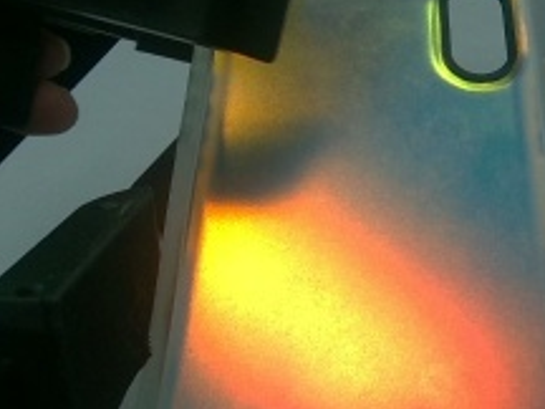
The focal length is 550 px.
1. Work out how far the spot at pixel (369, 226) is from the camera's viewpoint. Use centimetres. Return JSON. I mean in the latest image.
{"result_cm": 8.8}
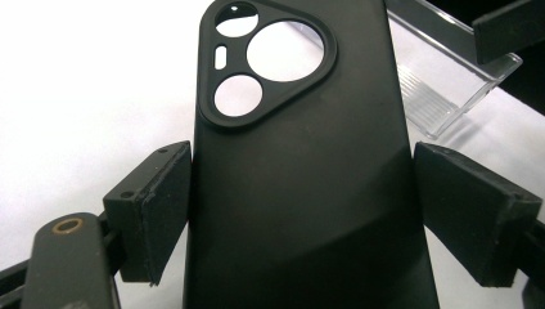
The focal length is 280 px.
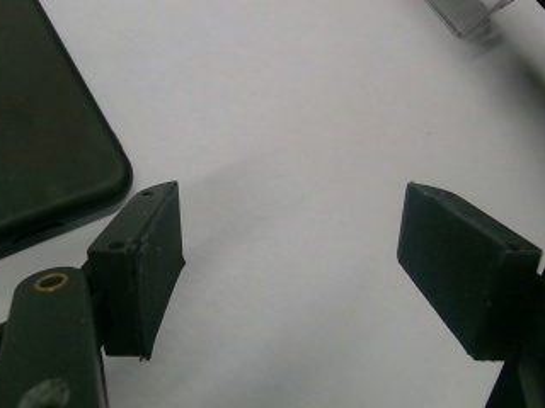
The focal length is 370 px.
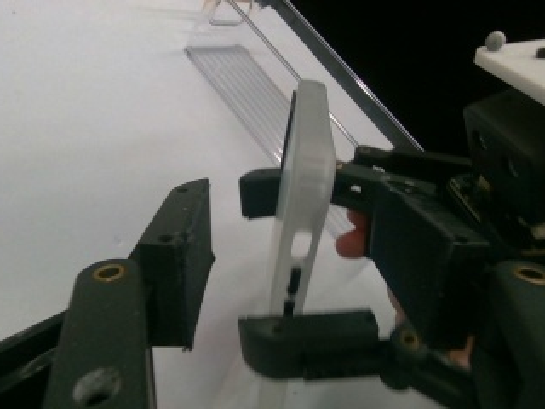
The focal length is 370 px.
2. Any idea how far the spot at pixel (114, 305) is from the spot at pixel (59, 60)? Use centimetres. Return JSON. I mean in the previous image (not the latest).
{"result_cm": 11.5}
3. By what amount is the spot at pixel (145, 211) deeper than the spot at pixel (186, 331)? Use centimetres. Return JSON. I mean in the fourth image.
{"result_cm": 15.6}
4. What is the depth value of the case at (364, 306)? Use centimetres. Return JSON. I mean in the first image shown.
{"result_cm": 8.1}
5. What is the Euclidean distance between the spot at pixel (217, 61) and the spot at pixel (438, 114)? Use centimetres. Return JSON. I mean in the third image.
{"result_cm": 16.3}
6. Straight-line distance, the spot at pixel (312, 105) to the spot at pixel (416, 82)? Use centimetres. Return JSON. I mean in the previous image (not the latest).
{"result_cm": 10.4}
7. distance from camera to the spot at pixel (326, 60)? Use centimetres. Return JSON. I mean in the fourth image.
{"result_cm": 52.0}
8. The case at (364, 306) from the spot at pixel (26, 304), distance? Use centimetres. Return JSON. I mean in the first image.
{"result_cm": 4.5}
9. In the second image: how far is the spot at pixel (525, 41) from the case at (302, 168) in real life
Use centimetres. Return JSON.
{"result_cm": 15.6}
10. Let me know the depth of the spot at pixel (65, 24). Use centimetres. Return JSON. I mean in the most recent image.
{"result_cm": 28.9}
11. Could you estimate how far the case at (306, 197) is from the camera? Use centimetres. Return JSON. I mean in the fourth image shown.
{"result_cm": 9.7}
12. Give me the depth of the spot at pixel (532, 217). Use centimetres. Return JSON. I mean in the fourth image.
{"result_cm": 13.0}
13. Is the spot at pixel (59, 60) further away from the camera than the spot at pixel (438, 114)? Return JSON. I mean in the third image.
{"result": false}
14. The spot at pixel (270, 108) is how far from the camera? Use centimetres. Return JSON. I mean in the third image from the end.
{"result_cm": 9.3}
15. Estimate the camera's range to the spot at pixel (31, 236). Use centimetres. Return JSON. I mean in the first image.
{"result_cm": 32.2}
